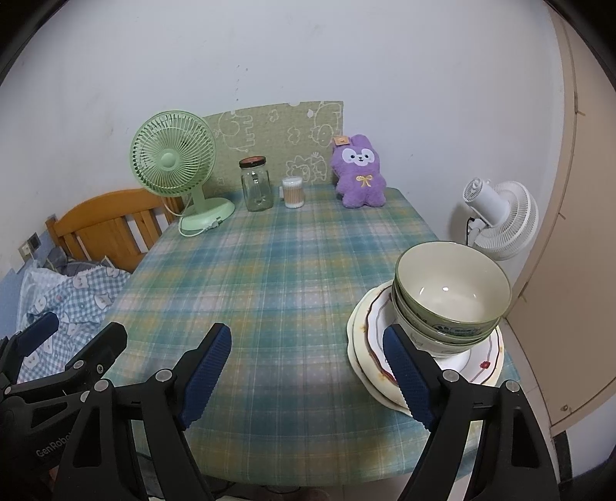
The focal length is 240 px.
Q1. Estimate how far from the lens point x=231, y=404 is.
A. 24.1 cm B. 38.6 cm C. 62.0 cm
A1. A. 24.1 cm

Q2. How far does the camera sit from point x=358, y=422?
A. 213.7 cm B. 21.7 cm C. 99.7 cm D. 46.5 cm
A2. B. 21.7 cm

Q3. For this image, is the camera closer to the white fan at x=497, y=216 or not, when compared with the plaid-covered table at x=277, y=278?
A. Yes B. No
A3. B. No

